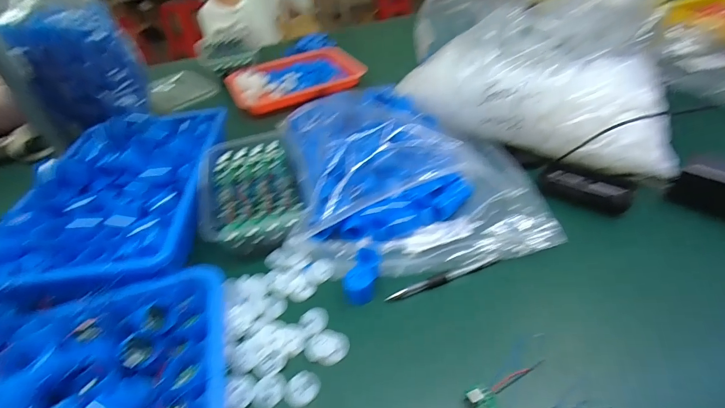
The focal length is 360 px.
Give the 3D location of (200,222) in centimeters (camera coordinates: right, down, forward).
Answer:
(-19.6, 2.3, 43.6)

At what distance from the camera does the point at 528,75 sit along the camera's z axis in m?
0.48

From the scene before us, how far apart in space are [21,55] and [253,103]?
39.5cm

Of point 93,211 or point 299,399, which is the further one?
point 93,211

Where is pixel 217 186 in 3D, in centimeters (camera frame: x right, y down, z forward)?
(-19.6, -2.3, 48.6)

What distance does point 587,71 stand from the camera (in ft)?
1.57

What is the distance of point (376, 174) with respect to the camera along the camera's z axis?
461mm

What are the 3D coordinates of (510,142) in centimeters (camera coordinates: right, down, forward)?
(22.1, -9.2, 53.8)

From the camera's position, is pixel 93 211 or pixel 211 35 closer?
pixel 93 211

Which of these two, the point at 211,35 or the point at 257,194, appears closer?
the point at 257,194

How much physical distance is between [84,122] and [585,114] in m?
0.91

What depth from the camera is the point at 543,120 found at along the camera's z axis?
1.602 ft

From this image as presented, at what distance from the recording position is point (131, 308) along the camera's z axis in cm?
37.9

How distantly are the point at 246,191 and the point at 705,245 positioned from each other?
54.4 centimetres

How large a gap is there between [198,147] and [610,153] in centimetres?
59.5

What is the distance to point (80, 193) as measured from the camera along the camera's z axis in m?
0.51

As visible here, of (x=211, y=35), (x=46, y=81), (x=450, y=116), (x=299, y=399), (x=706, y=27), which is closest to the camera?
(x=299, y=399)

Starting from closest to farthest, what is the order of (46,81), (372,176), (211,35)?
(372,176), (46,81), (211,35)

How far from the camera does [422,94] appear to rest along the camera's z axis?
1.994ft

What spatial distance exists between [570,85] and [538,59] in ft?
0.18

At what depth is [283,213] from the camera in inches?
17.94

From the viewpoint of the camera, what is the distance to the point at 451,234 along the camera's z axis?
1.452ft

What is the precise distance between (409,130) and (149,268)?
0.35 m
